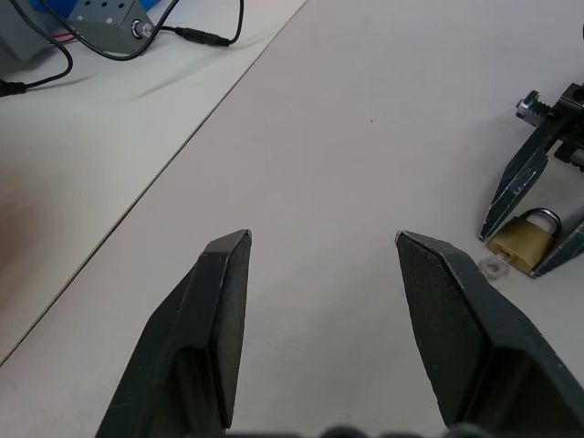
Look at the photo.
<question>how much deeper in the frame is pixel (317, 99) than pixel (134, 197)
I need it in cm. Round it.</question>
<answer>4 cm</answer>
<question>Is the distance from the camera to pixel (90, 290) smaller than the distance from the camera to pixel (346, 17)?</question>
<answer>Yes</answer>
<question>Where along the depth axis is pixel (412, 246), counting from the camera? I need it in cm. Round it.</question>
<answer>9 cm</answer>
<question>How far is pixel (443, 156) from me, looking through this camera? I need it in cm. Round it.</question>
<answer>23 cm</answer>
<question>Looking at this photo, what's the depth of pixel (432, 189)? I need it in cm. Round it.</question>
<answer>21 cm</answer>
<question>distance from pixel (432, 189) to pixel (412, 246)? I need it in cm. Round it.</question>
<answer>14 cm</answer>
